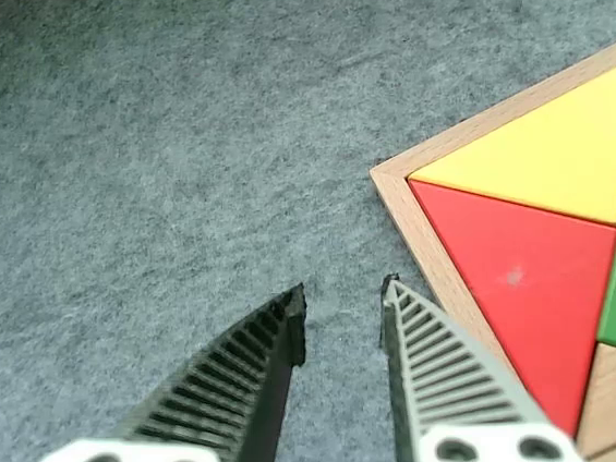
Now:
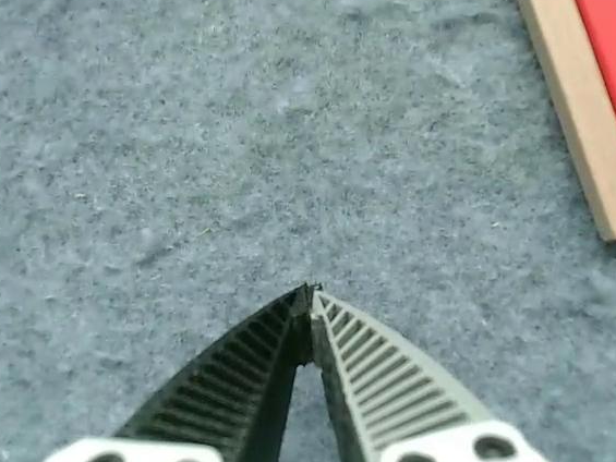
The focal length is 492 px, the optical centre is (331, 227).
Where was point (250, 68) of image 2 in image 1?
hidden
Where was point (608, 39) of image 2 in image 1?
[512, 334]
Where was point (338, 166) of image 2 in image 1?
out of view
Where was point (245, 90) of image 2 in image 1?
hidden
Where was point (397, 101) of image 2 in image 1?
[355, 395]
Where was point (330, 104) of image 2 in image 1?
[300, 402]
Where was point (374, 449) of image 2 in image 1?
on the gripper
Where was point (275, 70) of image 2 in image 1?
hidden
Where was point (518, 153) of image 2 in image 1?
hidden
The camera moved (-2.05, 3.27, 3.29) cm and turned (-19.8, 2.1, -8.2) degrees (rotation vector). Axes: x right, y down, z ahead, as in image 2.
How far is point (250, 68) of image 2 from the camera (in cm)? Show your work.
Match in image 1: hidden, so can't triangulate
Depth ≈ 14.8 cm
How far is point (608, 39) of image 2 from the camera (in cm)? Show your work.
Match in image 1: (512, 334)
Lens distortion: small
With the camera's turn undone = (512, 334) rotated by (19.8, -2.1, 8.2) degrees = (483, 185)
Parallax in y = 185 - 39 = 146 px
Pixels from centre = 185 - 227 = -42 px
Depth = (focal length × move down - pixels from centre × move ahead) / parallax = (492 × 3.27 - (-42) × 3.29) / 146 = (1608.84 - (-138.18)) / 146 = 1747.02 / 146 = 12.0 cm
